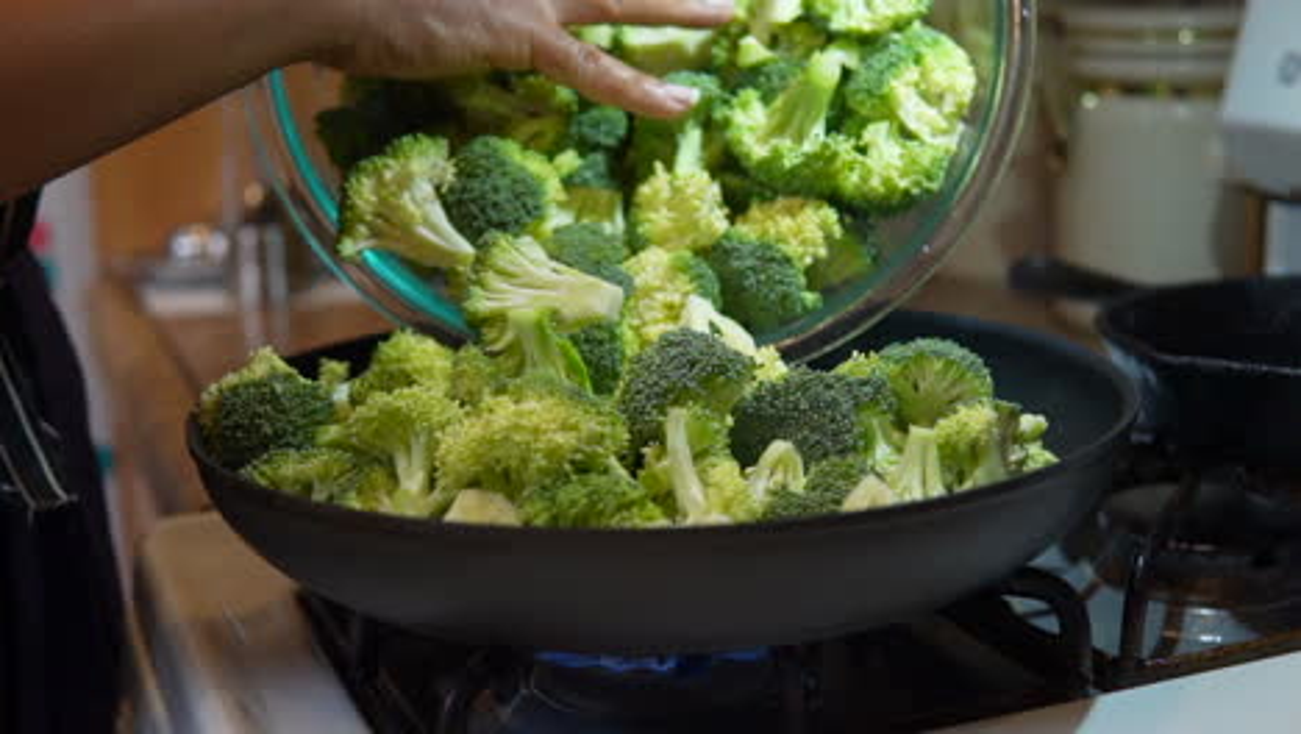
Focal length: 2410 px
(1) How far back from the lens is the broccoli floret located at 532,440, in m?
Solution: 0.784 m.
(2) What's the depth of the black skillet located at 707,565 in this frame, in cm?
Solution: 72.7 cm.
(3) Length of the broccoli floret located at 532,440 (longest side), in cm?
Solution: 6.2 cm.
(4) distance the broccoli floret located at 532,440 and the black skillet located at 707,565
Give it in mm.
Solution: 88 mm.
